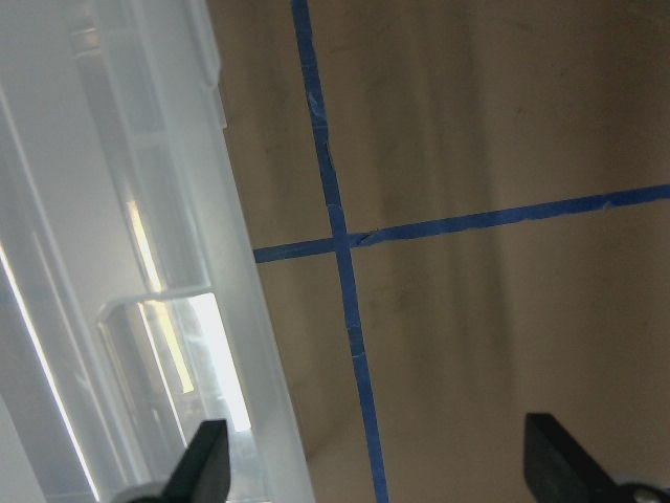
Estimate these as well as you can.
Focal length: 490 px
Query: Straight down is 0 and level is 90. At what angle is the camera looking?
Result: 15°
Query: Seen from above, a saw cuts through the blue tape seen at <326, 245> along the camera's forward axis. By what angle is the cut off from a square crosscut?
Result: 9°
